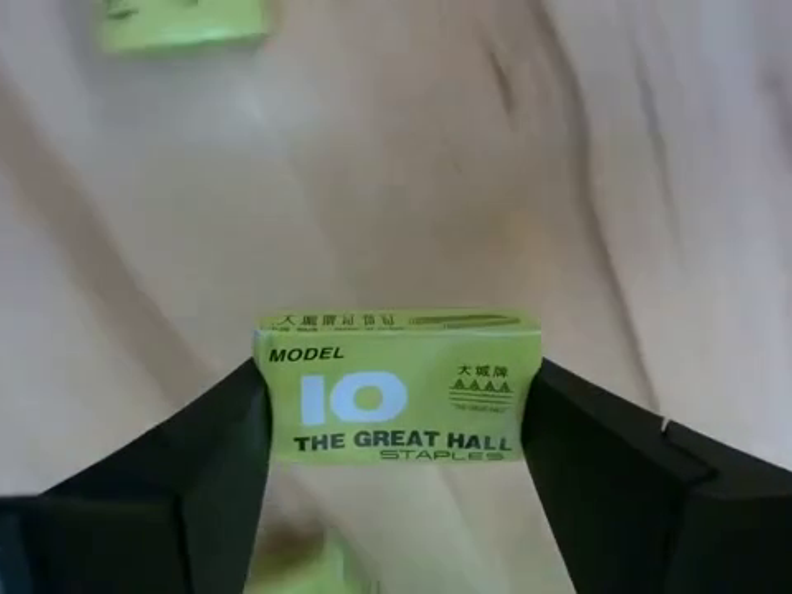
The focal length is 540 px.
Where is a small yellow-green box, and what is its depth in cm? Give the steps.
Position in the image: (131, 33)
Opposite edges: (101, 26), (268, 26)
Apparent size = 268 - 101 = 167 px
Real size ≈ 3.4 cm
Distance from the camera = focal length · real size / apparent size = 540 · 3.4 / 167 = 11.0 cm
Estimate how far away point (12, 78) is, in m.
0.11
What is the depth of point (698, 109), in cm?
11.1
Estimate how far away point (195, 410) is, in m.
0.08
